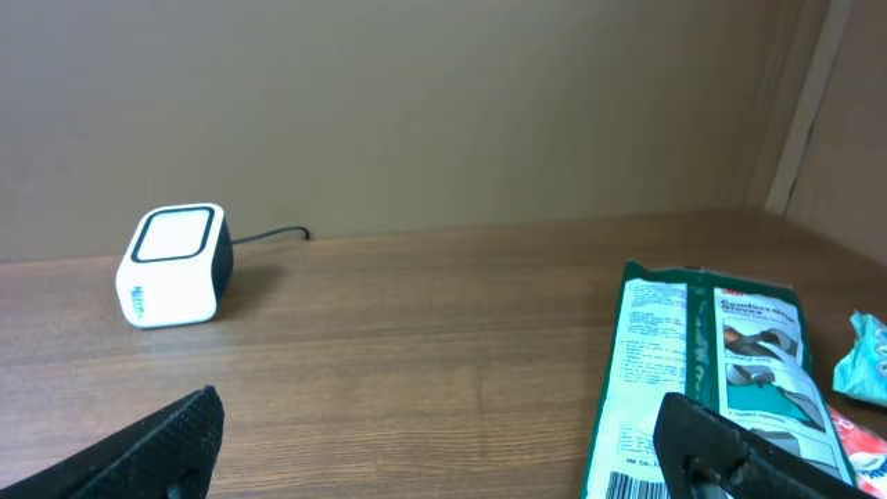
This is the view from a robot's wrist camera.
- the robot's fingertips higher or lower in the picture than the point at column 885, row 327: lower
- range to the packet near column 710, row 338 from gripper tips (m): 0.313
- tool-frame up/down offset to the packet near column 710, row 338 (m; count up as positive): -0.128
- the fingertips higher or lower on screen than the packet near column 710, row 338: lower
